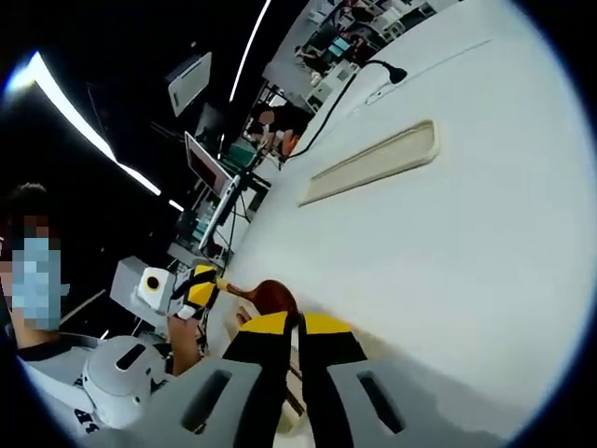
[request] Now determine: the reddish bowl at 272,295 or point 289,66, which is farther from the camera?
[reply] point 289,66
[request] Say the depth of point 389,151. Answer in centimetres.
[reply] 18.4
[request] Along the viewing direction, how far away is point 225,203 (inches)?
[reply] 23.4
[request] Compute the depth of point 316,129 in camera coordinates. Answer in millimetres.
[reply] 600
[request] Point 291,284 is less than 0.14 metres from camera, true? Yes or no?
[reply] no
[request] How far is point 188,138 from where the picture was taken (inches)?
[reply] 22.1
